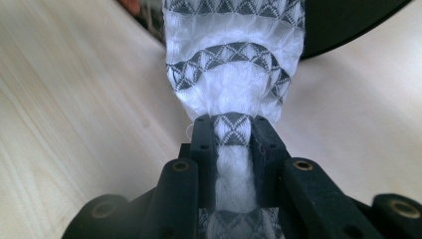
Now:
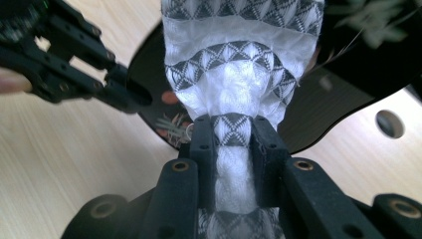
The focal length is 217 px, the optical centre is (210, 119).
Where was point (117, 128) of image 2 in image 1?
[101, 26]
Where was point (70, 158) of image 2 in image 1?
[33, 71]
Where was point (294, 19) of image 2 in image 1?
moved
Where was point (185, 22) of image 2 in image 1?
moved
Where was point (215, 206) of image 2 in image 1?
moved
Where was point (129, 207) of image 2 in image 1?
on the gripper
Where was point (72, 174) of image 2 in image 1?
[37, 93]
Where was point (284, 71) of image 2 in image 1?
moved
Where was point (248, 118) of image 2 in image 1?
moved
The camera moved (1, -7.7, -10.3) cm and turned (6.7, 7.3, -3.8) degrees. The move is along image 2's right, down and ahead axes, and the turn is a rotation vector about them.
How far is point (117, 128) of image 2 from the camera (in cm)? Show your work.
Same point in image 1: (101, 26)
Lens distortion: small
With the camera's turn undone = (101, 26) rotated by (-6.7, -7.3, 3.8) degrees = (76, 41)
Parallax in y = 41 - 128 = -87 px
Pixels from centre = 41 - 119 = -78 px
Depth = (focal length × move down - pixels from centre × move ahead) / parallax = (217 × (-7.7) - (-78) × (-10.3)) / (-87) = (-1670.9 - 803.4) / (-87) = -2474.3 / (-87) = 28.4 cm
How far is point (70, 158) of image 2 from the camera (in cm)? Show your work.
Same point in image 1: (33, 71)
Lens distortion: small
With the camera's turn undone = (33, 71) rotated by (-6.7, -7.3, 3.8) degrees = (-10, 79)
Parallax in x = -10 - 70 = -80 px
Pixels from centre = -10 - 210 = -220 px
Depth = (focal length × move right - pixels from centre × move ahead) / parallax = (217 × 1 - (-220) × (-10.3)) / (-80) = (217 - 2266) / (-80) = -2049 / (-80) = 25.6 cm
